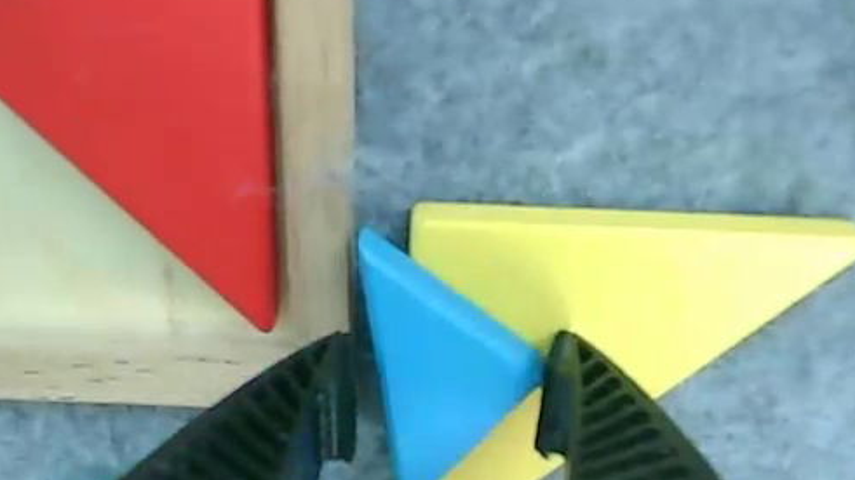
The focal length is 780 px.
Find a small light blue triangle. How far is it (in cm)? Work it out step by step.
Position in the image: (439, 359)
Edges: (378, 371), (529, 344)
Size in the image = √((529 - 378)² + (371 - 344)²) = 153 px
Physical size ≈ 2.3 cm
Depth = focal length · physical size / size in the image = 780 · 2.3 / 153 = 11.7 cm
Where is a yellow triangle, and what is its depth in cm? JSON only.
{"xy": [648, 272], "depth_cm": 11.4}
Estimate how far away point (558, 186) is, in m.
0.121
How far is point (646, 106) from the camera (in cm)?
11.6
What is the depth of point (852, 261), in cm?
11.2
